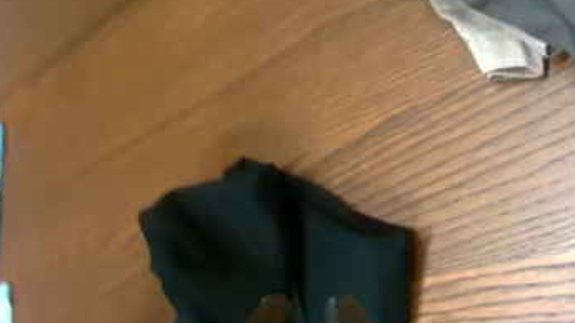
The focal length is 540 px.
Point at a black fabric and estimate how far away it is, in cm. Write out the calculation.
Pixel: (254, 237)
Opposite edges: (166, 294), (411, 291)
Size in pixels = √((411 − 166)² + (294 − 291)²) = 245 px
True size ≈ 17.9 cm
Distance from the camera = focal length × true size ÷ size in pixels = 540 × 17.9 ÷ 245 = 39.5 cm
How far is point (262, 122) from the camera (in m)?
0.481
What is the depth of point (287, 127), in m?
0.465
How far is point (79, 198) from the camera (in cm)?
61.7
